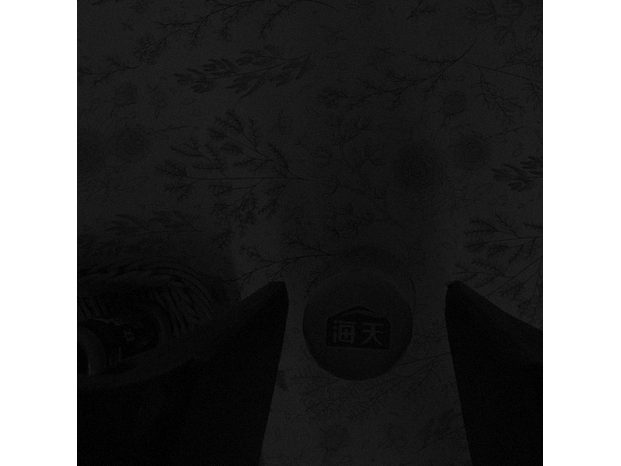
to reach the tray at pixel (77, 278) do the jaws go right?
No.
